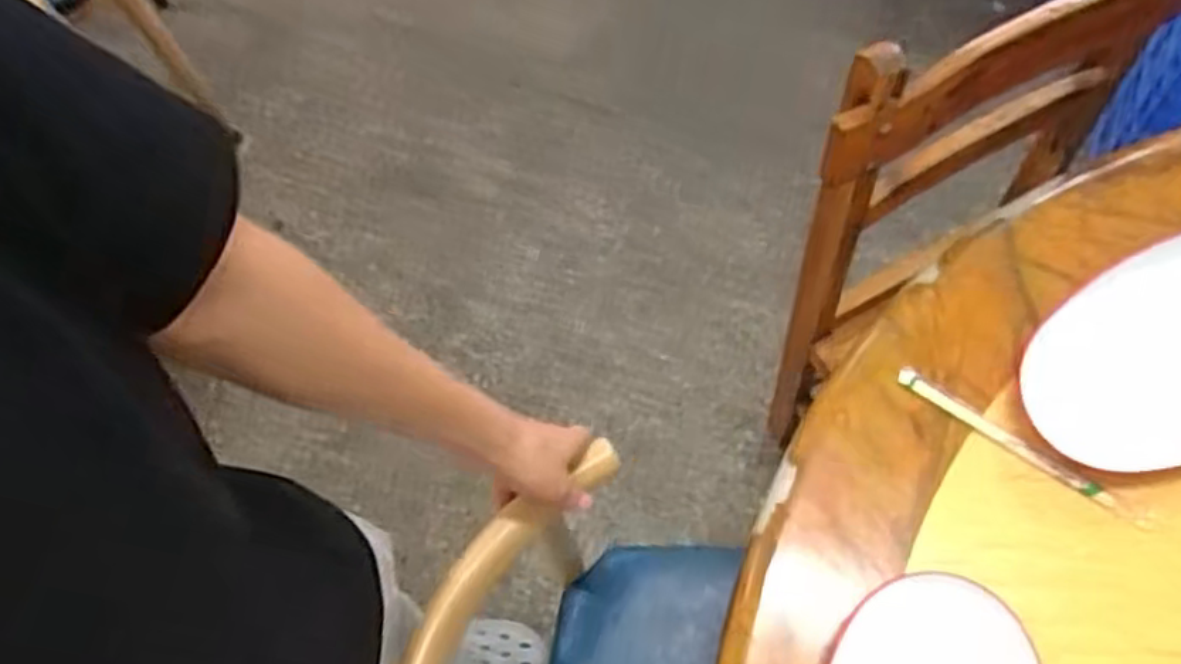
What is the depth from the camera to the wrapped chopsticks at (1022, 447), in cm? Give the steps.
Edge pixels: (897, 373), (1145, 527)
True span across the line of sight ~ 23.7 cm
Span in pixels = sqrt((1145 - 897)**2 + (527 - 373)**2) = 292 px
Focal length ~ 910 px
Depth = focal length * true span / span in pixels = 910 * 23.7 / 292 = 73.9 cm
